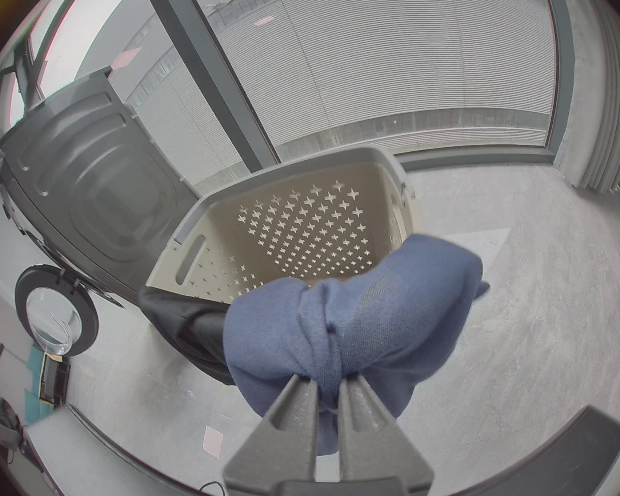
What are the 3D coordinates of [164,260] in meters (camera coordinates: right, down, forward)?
(-0.256, 0.018, 0.288)

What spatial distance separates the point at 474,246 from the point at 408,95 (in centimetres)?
62.6

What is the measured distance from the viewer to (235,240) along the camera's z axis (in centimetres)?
42.8

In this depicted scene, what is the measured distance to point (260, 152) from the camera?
74.8cm

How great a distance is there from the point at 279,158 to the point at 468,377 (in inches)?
41.63

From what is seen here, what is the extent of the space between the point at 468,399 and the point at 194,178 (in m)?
1.437

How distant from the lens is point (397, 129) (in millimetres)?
692

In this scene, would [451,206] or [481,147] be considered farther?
[481,147]

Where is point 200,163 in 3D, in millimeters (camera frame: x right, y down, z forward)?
(-599, -461, 913)

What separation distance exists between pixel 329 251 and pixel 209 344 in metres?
0.318

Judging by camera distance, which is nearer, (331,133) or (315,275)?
(315,275)

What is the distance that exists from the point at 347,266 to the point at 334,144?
0.605 metres

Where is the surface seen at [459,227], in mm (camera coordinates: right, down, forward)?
(466, -70, 488)

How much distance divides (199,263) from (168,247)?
69mm

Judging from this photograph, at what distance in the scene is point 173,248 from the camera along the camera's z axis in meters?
0.307

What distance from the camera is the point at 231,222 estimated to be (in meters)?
0.404

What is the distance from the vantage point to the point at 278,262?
51.1 centimetres

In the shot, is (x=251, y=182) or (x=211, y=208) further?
(x=211, y=208)

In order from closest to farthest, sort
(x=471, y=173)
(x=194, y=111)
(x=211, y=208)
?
(x=211, y=208), (x=471, y=173), (x=194, y=111)

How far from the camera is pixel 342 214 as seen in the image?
1.155 feet

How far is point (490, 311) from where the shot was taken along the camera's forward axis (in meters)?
0.316

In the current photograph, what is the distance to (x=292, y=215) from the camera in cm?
37.8

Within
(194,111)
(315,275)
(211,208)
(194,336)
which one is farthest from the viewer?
(194,111)
